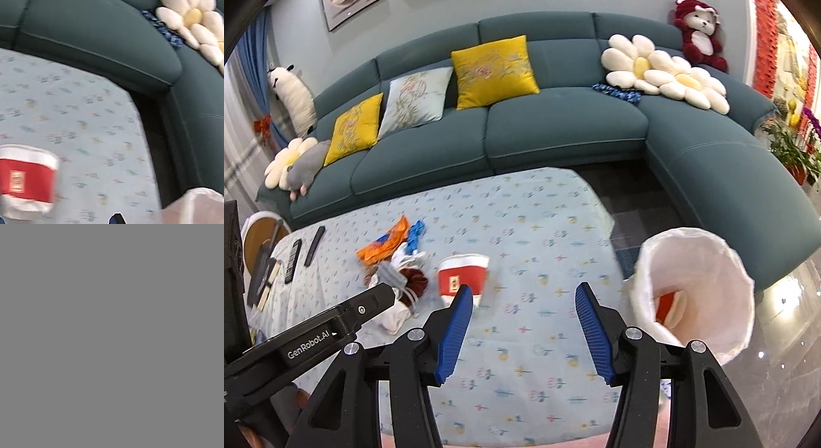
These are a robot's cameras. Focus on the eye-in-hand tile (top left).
Prompt: farther from camera: the red paper cup at (25,181) or the point at (80,45)?
Response: The point at (80,45)

Prompt: Give me the depth of the point at (215,57). Answer in m. Roughly is fine.
Response: 1.31 m

Prompt: What depth does the camera see the point at (149,88) at? Answer in m. Roughly is fine.
Response: 1.10 m

Prompt: Please give distance of the point at (105,173) from the red paper cup at (25,181). Answer in m. Roughly is fine.
Response: 0.15 m

Prompt: what is distance of the point at (105,173) to the camera
Answer in m. Roughly is fine.
Response: 0.39 m

Prompt: camera to the point at (119,112) distance pls
Answer in m. Roughly is fine.
Response: 0.52 m

Prompt: From this vantage point, how far off is the point at (52,28)? Answer in m. Roughly is fine.
Response: 0.81 m

Prompt: is the point at (117,222) further away than 0.2 m from cam
Response: Nope

